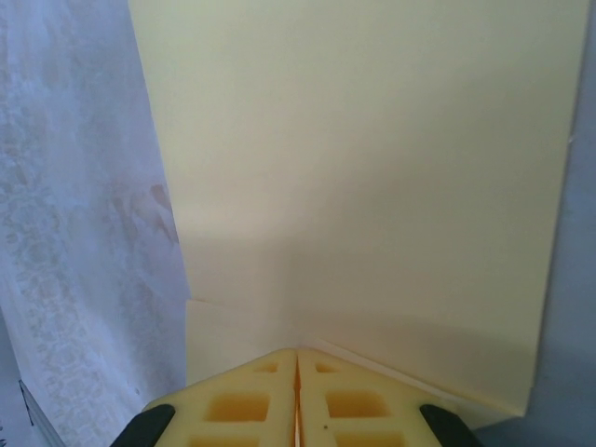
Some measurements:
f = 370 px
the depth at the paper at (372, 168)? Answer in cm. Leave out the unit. 6
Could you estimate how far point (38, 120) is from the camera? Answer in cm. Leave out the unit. 19
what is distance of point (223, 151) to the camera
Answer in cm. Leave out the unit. 9
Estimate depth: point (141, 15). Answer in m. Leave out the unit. 0.10
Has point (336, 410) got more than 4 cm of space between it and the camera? Yes.
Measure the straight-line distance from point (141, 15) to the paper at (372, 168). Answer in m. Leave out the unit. 0.09
